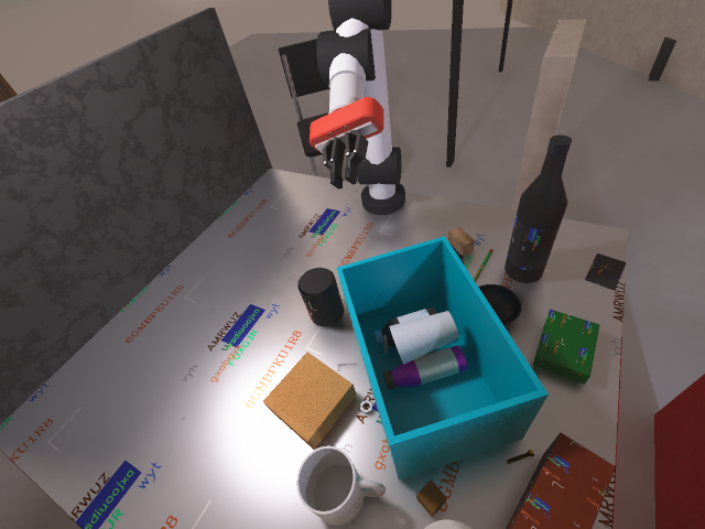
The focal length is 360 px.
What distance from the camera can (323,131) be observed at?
650 millimetres

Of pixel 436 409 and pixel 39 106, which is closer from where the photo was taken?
pixel 436 409

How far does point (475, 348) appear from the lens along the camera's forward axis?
24.61 inches

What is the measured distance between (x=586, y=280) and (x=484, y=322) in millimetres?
332

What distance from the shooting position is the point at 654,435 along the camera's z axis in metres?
1.186

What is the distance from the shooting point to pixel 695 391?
1.025 meters

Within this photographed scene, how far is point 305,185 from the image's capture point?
111.8cm

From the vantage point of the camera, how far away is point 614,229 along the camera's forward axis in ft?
2.654

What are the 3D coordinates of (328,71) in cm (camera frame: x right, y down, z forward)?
(-4.6, -37.4, 69.7)

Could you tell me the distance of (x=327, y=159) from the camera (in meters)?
0.651

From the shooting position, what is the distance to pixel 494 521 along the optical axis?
1.619 feet

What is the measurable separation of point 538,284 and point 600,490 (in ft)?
1.316

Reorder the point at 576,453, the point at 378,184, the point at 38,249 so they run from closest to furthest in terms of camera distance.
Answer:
the point at 576,453 → the point at 38,249 → the point at 378,184

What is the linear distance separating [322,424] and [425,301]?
1.048 feet

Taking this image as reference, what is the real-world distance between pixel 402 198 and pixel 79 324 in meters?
0.814

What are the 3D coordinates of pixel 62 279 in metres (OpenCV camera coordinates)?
(-0.601, 0.031, 0.747)

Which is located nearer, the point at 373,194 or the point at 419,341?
the point at 419,341
